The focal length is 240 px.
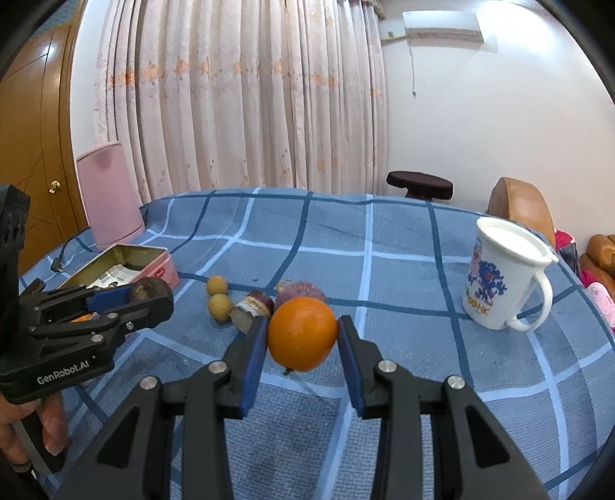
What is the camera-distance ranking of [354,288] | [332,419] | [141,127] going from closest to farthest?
1. [332,419]
2. [354,288]
3. [141,127]

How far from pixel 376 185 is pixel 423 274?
2.256 meters

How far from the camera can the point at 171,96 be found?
2.652ft

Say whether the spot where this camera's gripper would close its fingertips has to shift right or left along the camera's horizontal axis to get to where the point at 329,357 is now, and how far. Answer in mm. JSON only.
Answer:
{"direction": "right", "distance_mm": 23}

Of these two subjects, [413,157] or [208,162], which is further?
[413,157]

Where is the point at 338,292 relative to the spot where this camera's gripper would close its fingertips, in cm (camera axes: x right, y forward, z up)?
(4.0, 12.5, 0.4)

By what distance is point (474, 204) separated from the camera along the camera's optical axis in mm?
1831

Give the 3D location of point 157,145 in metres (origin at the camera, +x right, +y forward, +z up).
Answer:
(-0.678, 0.857, 0.558)

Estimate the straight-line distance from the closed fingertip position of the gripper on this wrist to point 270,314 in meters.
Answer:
0.077

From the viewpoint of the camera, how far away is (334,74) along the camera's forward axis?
1.384 meters

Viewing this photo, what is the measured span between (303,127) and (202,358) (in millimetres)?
1575

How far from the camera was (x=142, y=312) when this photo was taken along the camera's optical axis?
0.410ft

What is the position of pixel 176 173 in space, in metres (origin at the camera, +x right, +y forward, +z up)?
(-0.629, 1.010, 0.455)

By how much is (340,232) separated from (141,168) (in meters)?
1.016

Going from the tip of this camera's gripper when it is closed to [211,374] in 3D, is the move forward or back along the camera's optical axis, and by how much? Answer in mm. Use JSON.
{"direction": "back", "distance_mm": 59}

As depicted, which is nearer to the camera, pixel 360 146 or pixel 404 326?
pixel 404 326

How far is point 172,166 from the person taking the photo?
3.190 feet

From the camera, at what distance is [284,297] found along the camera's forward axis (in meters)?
0.183

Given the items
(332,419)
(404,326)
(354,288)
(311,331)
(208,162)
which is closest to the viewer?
(311,331)

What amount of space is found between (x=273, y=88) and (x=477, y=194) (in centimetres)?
205.4

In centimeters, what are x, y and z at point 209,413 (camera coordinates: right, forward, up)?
(-2.6, 5.3, -4.2)

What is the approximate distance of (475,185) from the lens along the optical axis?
174.6 cm

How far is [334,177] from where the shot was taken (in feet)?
6.016

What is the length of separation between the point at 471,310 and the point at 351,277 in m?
0.148

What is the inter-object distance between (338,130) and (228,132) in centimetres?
97.8

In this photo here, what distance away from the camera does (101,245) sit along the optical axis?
0.384m

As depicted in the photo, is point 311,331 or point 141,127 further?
point 141,127
